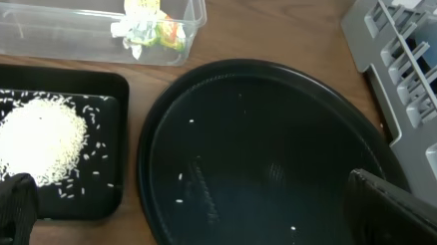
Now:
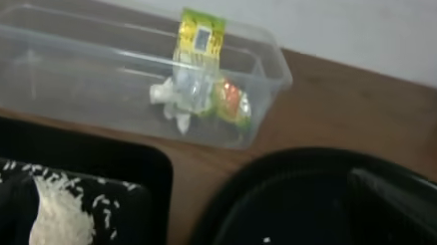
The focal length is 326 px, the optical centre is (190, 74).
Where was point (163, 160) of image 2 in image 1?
[123, 81]
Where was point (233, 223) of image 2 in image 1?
[171, 113]
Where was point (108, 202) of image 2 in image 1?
[92, 109]
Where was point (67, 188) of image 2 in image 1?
[64, 103]
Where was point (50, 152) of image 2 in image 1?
[50, 83]
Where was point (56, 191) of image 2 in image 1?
[58, 106]
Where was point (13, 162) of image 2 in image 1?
[26, 91]
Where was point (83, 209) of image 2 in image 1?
[77, 114]
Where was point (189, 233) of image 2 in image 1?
[144, 121]
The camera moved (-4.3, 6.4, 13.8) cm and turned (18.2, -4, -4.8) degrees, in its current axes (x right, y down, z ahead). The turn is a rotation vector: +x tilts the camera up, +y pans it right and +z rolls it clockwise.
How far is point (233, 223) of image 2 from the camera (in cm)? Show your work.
Same point in image 1: (171, 113)
Lens distortion: small
Corrected for the turn = (171, 113) rotated by (-18.2, 4, 4.8) degrees = (185, 225)
Disparity in x = 185 - 233 = -48 px
Pixels from centre = 185 - 190 = -5 px
Depth = (focal length × move right - pixels from centre × move ahead) / disparity = (326 × (-4.3) - (-5) × 13.8) / (-48) = (-1401.8 - (-69)) / (-48) = -1332.8 / (-48) = 27.8 cm
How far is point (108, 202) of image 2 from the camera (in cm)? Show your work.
Same point in image 1: (92, 109)
Lens distortion: small
Corrected for the turn = (92, 109) rotated by (-18.2, 4, 4.8) degrees = (102, 211)
Disparity in y = 211 - 202 = 9 px, too small to triangulate
Estimated depth ≈ 26.3 cm
